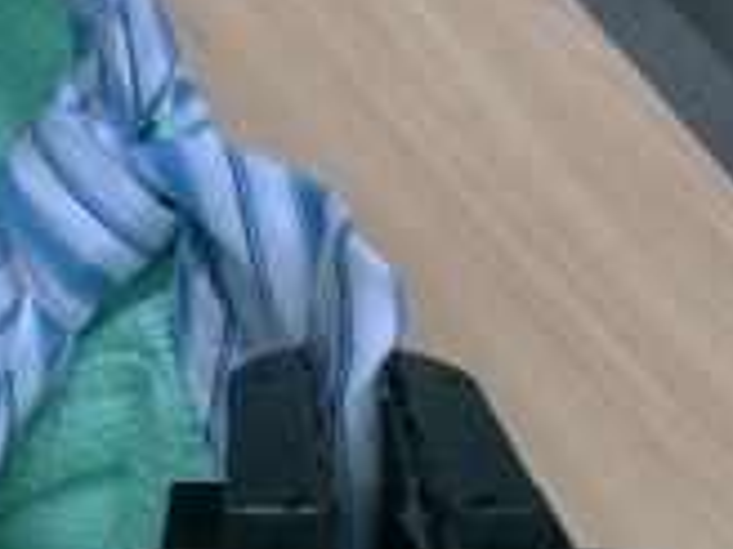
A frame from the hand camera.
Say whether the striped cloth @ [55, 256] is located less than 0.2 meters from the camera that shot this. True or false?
true
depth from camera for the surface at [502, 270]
33.0 centimeters.
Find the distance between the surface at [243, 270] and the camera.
The depth is 9.6 centimeters.
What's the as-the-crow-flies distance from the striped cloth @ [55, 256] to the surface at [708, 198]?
That's roughly 33.3 centimeters.
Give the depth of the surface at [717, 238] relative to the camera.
Approximately 38.0 centimeters.
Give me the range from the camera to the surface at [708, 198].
The surface at [708, 198] sits about 39.0 centimeters away.
